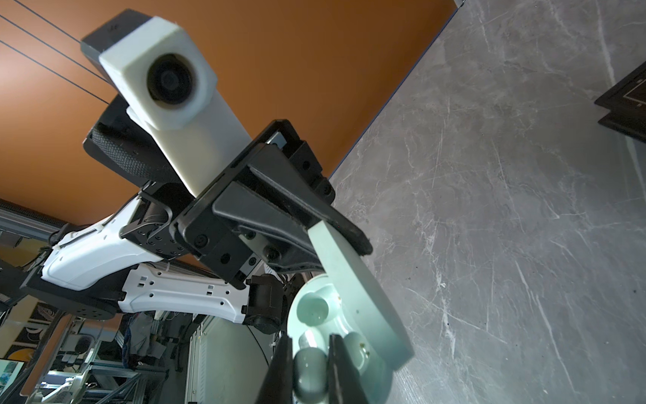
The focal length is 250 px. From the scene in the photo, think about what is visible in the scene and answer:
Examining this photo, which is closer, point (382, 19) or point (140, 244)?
point (140, 244)

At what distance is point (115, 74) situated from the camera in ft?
0.311

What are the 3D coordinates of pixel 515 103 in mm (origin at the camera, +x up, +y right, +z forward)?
(145, 299, 411)

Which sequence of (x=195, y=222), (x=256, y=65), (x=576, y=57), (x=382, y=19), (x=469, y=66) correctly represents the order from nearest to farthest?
(x=195, y=222) < (x=576, y=57) < (x=469, y=66) < (x=256, y=65) < (x=382, y=19)

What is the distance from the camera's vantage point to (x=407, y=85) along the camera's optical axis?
24.55 inches

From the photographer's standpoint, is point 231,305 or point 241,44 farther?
point 241,44

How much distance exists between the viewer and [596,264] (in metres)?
0.274

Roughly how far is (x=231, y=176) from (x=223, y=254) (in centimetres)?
4.7

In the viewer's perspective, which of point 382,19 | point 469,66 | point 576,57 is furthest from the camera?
point 382,19

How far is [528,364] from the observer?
0.277m

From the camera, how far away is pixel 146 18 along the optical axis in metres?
0.104

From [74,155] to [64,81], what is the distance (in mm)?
142

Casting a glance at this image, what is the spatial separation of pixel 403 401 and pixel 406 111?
0.510 metres

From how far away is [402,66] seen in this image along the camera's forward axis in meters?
0.679

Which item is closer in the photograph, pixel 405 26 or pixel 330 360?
pixel 330 360

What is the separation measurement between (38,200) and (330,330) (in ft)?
2.556

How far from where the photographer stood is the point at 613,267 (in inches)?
10.46

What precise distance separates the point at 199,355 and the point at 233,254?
0.856m

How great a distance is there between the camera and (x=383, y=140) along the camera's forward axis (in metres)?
0.601

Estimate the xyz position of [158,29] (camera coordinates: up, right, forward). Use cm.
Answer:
(6.4, -6.6, 9.8)

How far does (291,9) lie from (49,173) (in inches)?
24.53

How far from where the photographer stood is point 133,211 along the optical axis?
0.262 metres

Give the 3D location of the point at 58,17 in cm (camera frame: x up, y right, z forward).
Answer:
(30.6, -47.1, 42.8)
